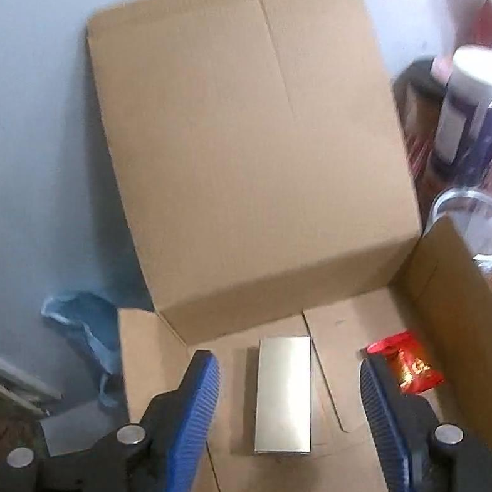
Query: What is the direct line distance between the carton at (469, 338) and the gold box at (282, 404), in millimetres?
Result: 158
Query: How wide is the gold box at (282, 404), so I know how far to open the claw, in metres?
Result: 0.044
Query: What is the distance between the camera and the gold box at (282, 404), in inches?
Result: 11.4
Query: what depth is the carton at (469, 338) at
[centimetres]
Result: 28.0
